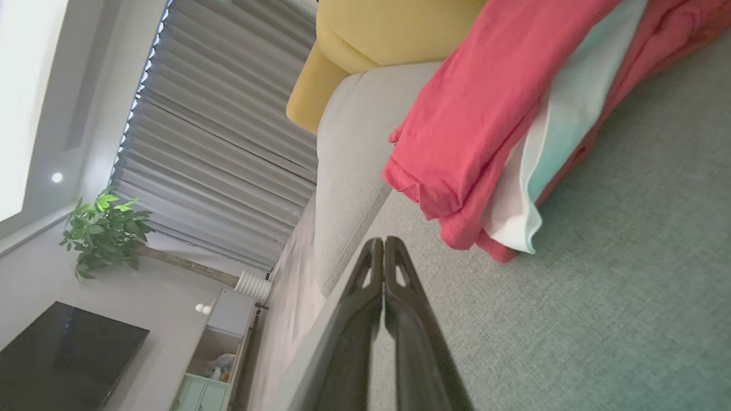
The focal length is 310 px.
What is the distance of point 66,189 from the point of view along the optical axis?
3291 mm

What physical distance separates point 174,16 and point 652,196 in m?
3.95

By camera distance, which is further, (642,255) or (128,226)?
(128,226)

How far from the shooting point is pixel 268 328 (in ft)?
8.68

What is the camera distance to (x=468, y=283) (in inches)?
7.54

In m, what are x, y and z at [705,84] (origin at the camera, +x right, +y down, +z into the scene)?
(0.145, -0.052, 0.123)

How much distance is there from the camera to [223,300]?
284.1 cm

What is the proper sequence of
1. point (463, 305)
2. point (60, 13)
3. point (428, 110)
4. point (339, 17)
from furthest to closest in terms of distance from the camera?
point (60, 13), point (339, 17), point (428, 110), point (463, 305)

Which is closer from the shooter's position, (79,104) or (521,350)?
(521,350)

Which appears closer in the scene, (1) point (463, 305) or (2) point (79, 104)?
(1) point (463, 305)

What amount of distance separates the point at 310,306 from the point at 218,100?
8.385 feet

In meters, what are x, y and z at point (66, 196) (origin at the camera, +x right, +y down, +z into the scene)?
(-3.141, -0.090, 3.341)

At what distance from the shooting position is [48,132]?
271.6cm

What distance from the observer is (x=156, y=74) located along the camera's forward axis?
3221 millimetres

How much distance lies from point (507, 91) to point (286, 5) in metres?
3.64

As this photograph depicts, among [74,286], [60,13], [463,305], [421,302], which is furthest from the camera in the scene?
[74,286]

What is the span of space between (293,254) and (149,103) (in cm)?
213.6

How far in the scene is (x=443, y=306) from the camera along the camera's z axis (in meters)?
0.20

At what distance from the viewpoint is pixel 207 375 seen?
244.4cm

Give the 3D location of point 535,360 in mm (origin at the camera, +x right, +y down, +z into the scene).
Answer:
(78, 71, 134)

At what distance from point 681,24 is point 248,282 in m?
3.57

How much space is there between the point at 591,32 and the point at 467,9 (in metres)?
0.43

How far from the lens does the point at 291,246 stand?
11.168ft
